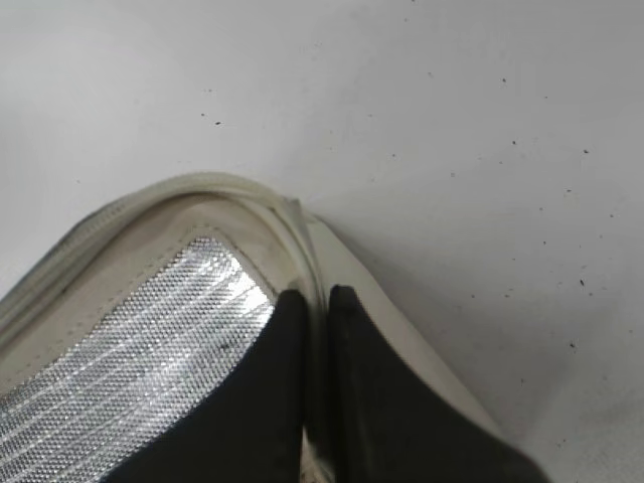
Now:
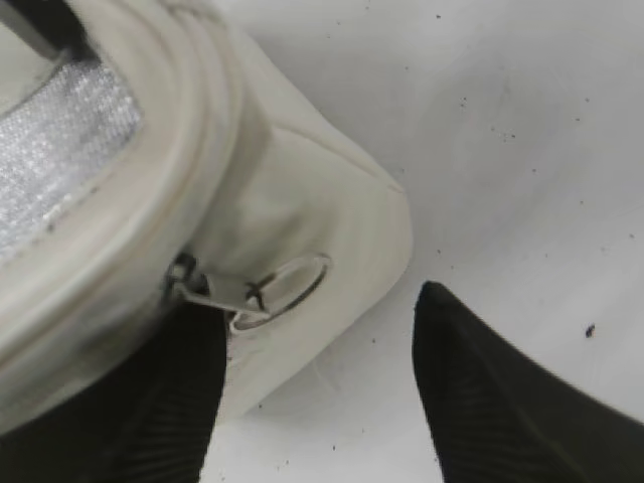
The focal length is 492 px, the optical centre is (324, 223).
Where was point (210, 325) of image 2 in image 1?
on the gripper
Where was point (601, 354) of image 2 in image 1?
out of view
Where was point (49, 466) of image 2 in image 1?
on the gripper
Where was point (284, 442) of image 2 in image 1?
out of view
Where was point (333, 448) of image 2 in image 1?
out of view
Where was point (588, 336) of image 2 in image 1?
out of view
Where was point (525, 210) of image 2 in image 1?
out of view
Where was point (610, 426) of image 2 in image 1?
on the gripper
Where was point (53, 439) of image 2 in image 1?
on the gripper
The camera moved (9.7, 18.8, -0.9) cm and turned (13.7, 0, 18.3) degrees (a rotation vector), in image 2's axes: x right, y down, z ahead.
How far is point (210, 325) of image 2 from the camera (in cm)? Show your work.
Same point in image 1: it moves with the camera, so can't triangulate
Depth by eye ≈ 10.6 cm
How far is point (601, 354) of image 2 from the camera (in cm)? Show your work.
Same point in image 1: out of view, so can't triangulate
Depth by eye ≈ 14.7 cm
